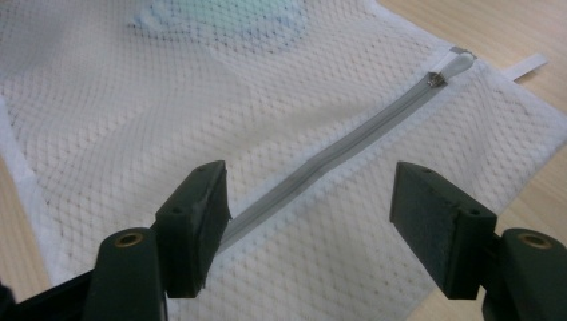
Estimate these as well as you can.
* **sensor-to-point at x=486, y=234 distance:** 6.7 cm
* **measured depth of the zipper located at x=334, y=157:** 17.0 cm
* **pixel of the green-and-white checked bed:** Not visible
